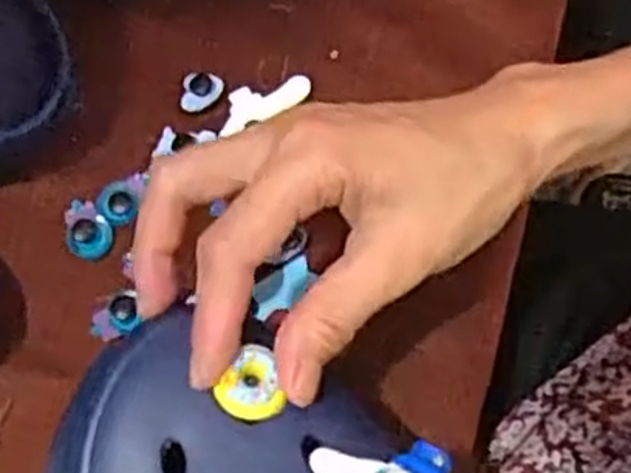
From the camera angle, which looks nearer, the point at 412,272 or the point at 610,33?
the point at 412,272

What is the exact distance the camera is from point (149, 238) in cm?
31.5

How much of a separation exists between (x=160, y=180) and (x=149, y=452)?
0.087 metres

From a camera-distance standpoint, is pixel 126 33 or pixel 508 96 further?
pixel 126 33

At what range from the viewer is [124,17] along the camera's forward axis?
0.452 m

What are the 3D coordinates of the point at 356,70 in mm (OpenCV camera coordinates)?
(19, -76, 443)

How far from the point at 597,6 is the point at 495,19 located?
229 mm

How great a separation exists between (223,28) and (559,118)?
0.598 feet

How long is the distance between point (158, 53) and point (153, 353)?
180mm

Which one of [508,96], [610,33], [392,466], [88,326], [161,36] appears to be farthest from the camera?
[610,33]

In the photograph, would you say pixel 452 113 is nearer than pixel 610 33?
Yes

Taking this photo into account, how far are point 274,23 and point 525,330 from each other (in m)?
0.207

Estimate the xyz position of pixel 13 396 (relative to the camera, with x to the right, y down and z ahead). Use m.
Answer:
(-0.121, 0.064, 0.382)

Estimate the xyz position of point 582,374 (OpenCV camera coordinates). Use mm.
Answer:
(123, 64, 462)

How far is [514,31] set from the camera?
1.496 ft

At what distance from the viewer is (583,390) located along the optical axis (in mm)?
463

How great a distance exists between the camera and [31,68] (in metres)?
0.400

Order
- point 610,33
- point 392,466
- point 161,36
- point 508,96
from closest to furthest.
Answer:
point 392,466 → point 508,96 → point 161,36 → point 610,33

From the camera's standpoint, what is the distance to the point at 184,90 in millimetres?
431

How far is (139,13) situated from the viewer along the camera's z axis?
1.482ft

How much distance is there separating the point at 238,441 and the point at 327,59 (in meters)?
0.207

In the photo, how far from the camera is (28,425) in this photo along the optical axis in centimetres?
37.9

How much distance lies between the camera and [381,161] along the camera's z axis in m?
0.298
